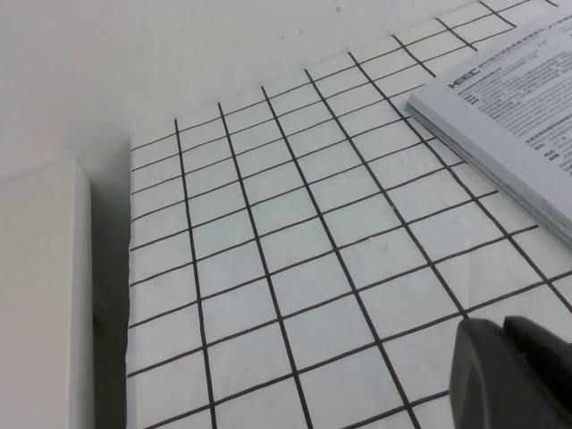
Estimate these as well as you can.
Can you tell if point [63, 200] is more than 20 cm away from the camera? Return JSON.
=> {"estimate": true}
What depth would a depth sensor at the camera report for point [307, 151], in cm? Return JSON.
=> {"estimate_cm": 45.9}
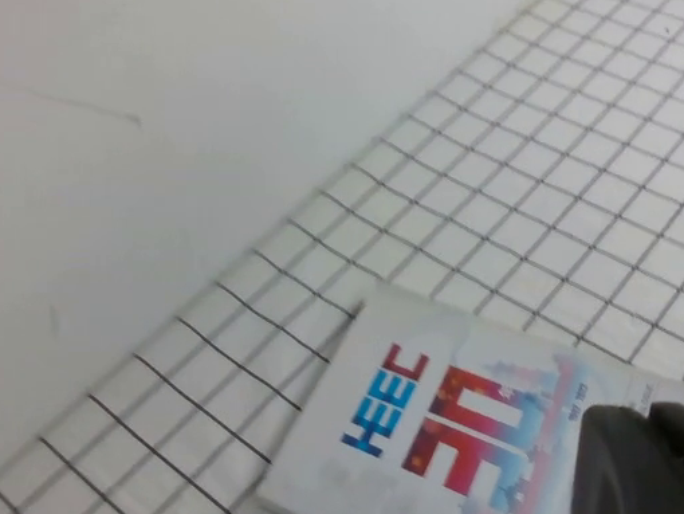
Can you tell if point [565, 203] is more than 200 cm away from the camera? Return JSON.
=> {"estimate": false}
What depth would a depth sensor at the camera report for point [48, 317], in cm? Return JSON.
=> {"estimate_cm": 57.8}
